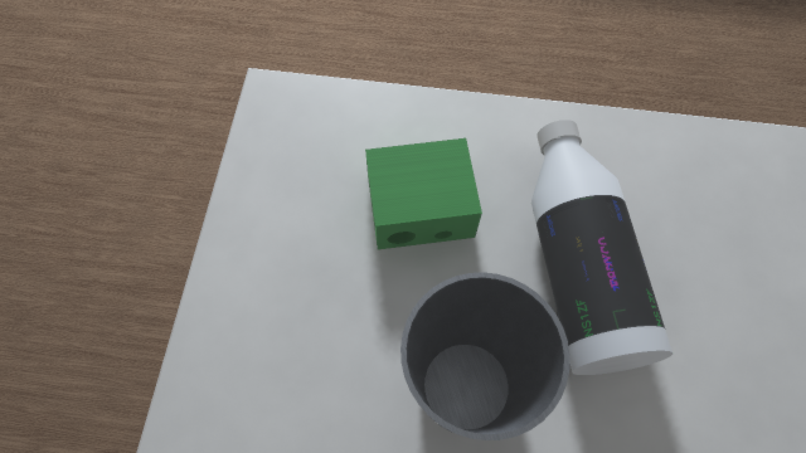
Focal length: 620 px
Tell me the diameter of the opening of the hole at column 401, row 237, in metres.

About 0.021 m

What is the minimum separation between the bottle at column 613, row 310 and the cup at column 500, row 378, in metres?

About 0.030 m

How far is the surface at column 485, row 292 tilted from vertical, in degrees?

About 8°

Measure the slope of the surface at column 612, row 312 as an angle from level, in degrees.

About 16°

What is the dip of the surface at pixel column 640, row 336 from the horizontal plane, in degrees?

About 7°

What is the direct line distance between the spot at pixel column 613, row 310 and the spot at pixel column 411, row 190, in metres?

About 0.153 m

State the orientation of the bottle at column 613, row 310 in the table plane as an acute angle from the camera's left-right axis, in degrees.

About 83°

